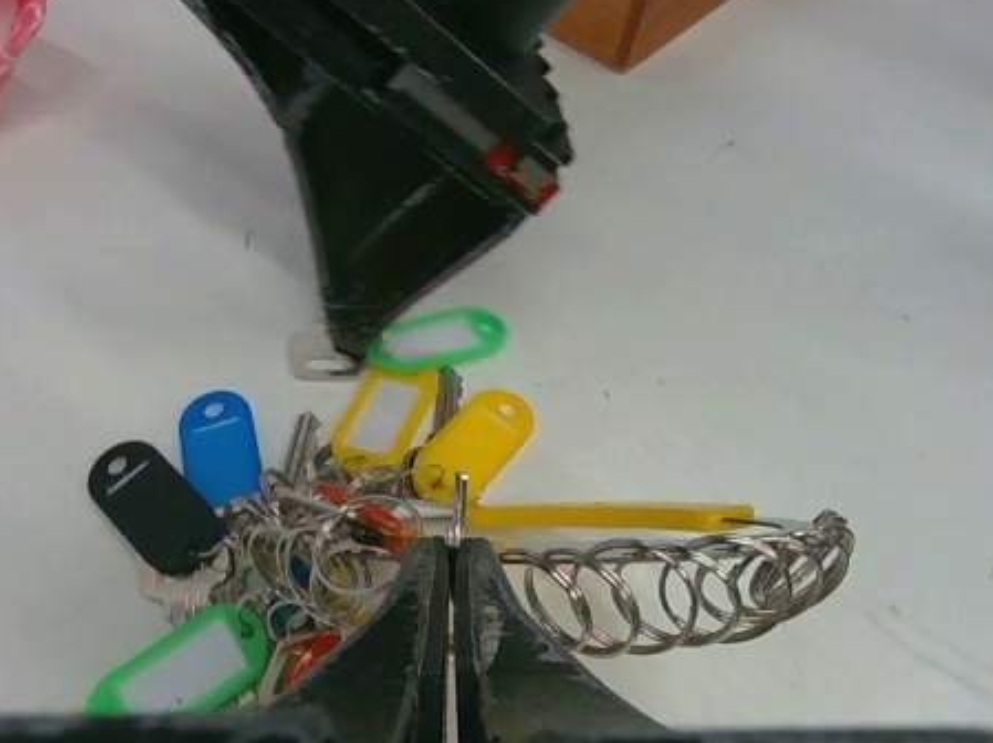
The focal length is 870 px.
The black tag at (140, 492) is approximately 0.022 meters in width.
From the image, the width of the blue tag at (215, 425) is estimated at 0.021 meters.
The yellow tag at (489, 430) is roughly 0.020 meters across.
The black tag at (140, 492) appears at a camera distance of 0.237 meters.
